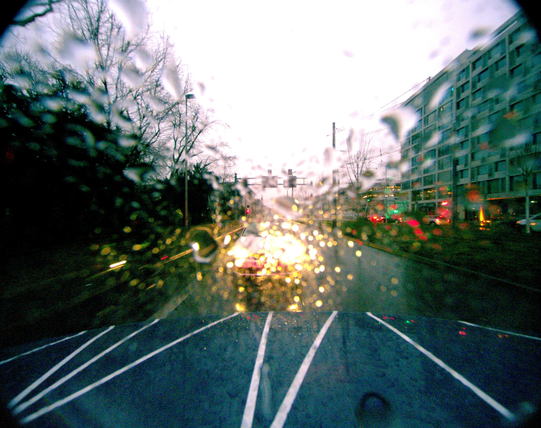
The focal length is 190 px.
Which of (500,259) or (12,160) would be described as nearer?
(12,160)

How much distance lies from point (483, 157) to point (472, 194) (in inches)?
262

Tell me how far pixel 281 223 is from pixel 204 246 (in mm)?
5336

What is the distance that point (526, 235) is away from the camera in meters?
12.7

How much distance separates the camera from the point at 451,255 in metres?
6.43

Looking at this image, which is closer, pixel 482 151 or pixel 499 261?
pixel 499 261

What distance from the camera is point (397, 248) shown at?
26.0ft

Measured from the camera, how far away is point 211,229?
14364 mm

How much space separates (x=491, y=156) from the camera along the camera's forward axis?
33.0 meters

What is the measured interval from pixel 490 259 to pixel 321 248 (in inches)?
216

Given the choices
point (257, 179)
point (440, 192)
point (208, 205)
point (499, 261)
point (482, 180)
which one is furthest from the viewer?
point (440, 192)

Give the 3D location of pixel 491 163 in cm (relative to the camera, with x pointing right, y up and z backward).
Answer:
(3784, 904, -3269)

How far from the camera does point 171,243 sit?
870 centimetres

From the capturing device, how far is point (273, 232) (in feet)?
21.8

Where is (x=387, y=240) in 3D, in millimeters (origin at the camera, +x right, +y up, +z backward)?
(6476, -1334, -10584)

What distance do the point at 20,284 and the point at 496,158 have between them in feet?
172

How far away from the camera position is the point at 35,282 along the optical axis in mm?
3692

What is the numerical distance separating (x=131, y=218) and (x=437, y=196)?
59.3m

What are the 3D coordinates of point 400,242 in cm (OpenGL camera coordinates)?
(657, -136, -967)

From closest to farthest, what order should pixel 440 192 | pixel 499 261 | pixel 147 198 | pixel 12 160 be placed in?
pixel 12 160 → pixel 499 261 → pixel 147 198 → pixel 440 192

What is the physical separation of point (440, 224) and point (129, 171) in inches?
1173

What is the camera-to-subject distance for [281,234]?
6.71 metres
